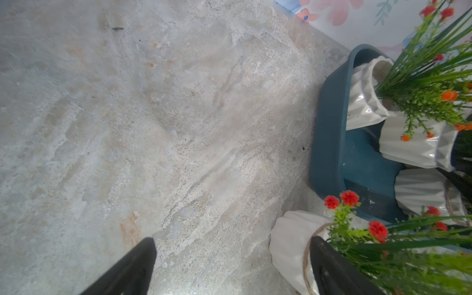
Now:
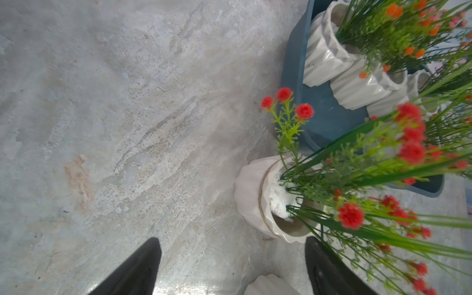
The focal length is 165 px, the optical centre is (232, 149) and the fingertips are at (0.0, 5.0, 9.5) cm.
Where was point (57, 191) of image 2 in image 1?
[113, 248]
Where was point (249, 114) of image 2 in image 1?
[284, 163]
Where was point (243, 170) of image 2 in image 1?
[278, 221]
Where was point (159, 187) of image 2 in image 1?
[201, 241]
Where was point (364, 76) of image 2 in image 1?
[407, 139]
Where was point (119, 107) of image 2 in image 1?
[168, 163]
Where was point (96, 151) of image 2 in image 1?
[148, 207]
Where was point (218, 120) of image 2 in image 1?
[255, 171]
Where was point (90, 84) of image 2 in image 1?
[144, 143]
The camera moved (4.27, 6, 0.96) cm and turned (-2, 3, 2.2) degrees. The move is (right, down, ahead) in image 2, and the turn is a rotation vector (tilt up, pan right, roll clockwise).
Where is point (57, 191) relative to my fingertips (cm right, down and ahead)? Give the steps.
In image 1: (113, 248)
Lens distortion: small, but non-square pixels can throw off triangulation
Depth ≈ 16.8 cm
Right of the camera ≈ -17.9 cm
Down from the camera ≈ 4.0 cm
Offset = (right, down, depth) − fingertips = (-17.9, 4.0, 16.8) − (0.0, 5.0, 9.5) = (-17.9, -1.0, 7.3) cm
Between the fingers? no
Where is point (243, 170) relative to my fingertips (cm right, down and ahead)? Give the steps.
In image 1: (278, 221)
Lens distortion: small, but non-square pixels can throw off triangulation
Depth ≈ 23.1 cm
Right of the camera ≈ 1.4 cm
Down from the camera ≈ 2.7 cm
Offset = (right, down, depth) − fingertips = (1.4, 2.7, 23.1) − (0.0, 5.0, 9.5) = (1.4, -2.3, 13.6) cm
Between the fingers? no
